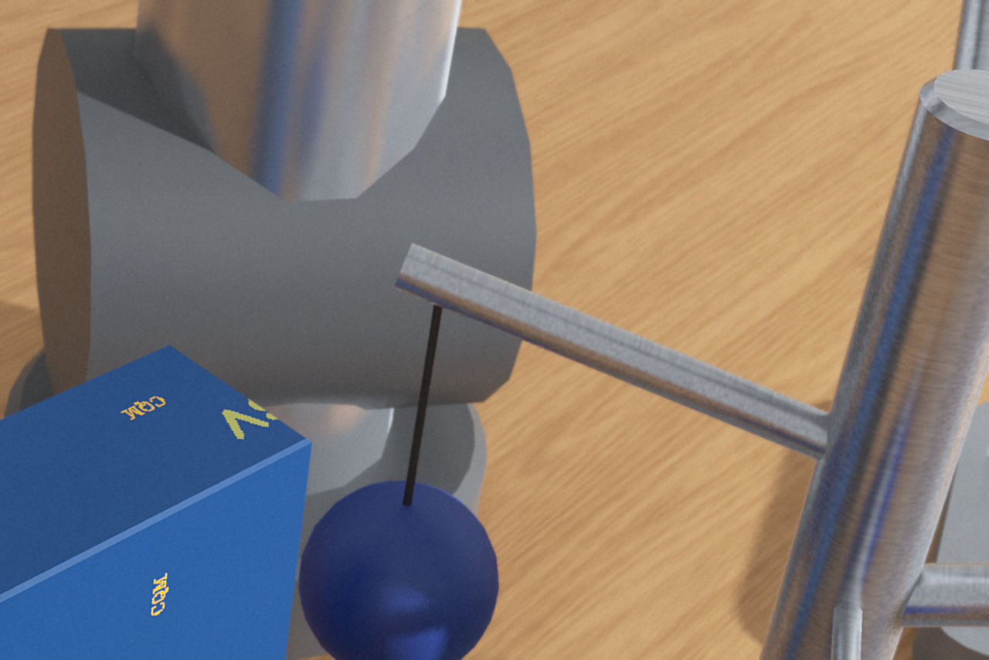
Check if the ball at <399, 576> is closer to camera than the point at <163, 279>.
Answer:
yep
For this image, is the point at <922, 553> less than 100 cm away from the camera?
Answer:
yep
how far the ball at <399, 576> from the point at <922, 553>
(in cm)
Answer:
10.5 cm
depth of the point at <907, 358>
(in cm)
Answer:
39.5 cm
